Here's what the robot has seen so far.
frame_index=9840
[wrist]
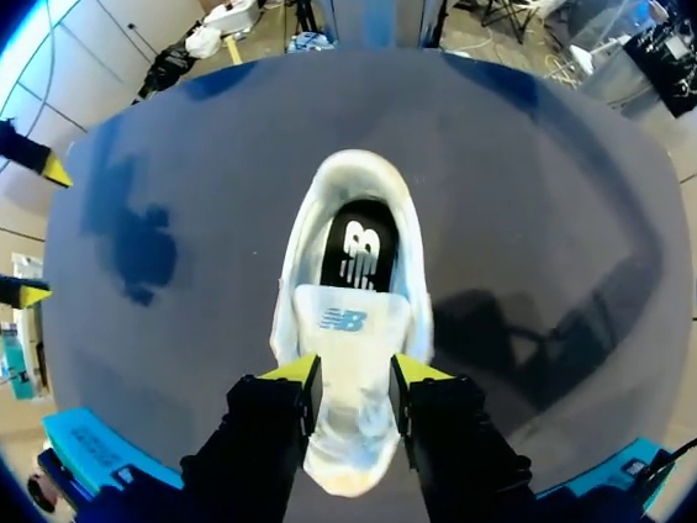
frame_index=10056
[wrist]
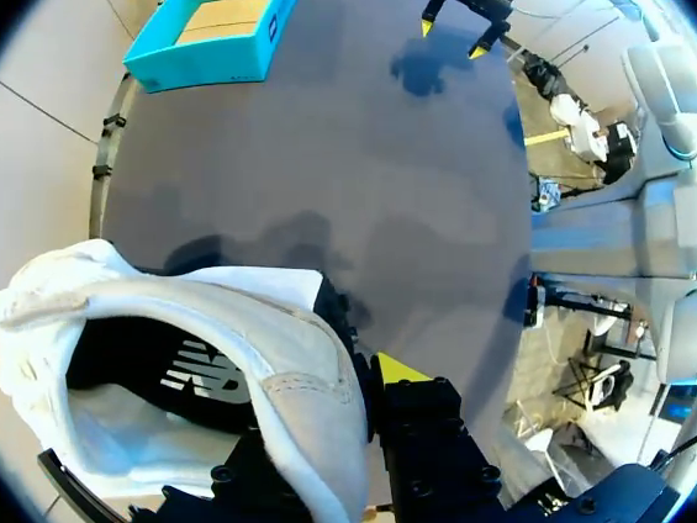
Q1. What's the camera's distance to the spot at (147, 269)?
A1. ~39.4 centimetres

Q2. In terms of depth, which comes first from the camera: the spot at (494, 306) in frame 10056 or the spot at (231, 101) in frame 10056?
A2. the spot at (231, 101) in frame 10056

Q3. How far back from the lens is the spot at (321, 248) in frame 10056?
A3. ~44.5 centimetres

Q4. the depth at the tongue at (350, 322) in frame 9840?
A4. ~14.7 centimetres

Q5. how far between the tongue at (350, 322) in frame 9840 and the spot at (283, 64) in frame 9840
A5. ~36.3 centimetres

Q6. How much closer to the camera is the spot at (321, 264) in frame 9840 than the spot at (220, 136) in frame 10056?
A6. 22.0 centimetres

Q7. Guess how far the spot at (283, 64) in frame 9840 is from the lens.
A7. ~29.0 centimetres

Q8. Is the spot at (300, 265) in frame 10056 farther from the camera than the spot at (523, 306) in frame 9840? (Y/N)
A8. Y

